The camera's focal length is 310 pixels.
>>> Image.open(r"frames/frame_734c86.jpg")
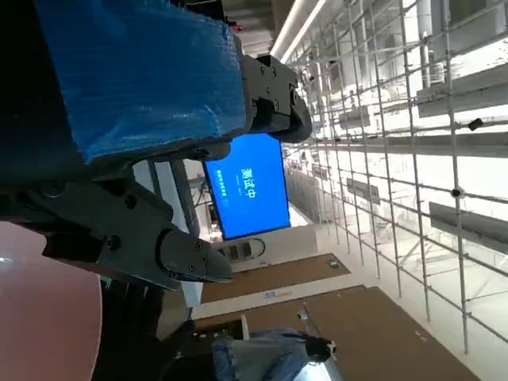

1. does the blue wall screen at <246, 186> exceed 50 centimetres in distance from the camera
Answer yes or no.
yes
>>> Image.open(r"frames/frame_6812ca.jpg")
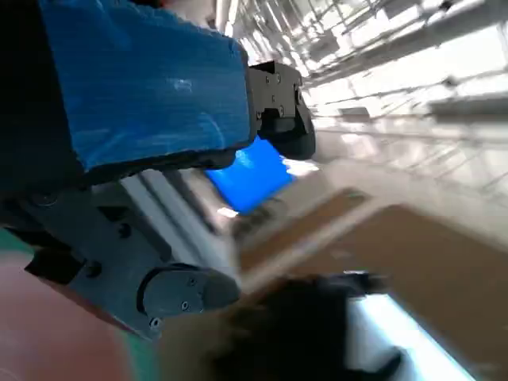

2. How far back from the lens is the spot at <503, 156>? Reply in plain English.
Relative to the camera, the spot at <503, 156> sits at a depth of 288 centimetres.
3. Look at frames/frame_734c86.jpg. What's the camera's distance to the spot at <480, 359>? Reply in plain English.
The spot at <480, 359> sits 252 centimetres from the camera.
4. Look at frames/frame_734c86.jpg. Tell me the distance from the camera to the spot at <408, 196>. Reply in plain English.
The distance from the camera to the spot at <408, 196> comes out to 370 centimetres.
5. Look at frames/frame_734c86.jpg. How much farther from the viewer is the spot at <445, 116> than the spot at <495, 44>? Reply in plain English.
The difference in camera distance, the spot at <445, 116> minus the spot at <495, 44>, is 63 centimetres.
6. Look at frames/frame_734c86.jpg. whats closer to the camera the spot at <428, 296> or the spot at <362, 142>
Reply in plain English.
Measured from the camera, the closer of the spot at <428, 296> and the spot at <362, 142> is the spot at <428, 296>.
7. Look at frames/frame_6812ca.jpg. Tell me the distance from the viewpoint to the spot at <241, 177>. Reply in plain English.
Judging by eye, the spot at <241, 177> is 129 centimetres from the camera.
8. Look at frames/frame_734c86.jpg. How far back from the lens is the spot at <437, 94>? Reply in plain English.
The spot at <437, 94> has a depth from the camera of 288 centimetres.
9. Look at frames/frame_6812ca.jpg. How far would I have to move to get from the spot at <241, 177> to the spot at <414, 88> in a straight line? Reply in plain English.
The spot at <241, 177> and the spot at <414, 88> sit about 287 centimetres from each other.
